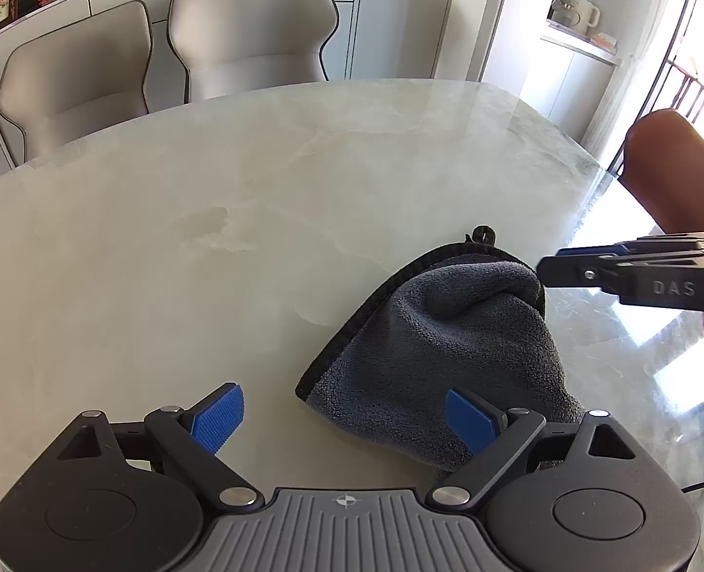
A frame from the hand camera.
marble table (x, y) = 198,220
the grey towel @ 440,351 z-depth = 7 in
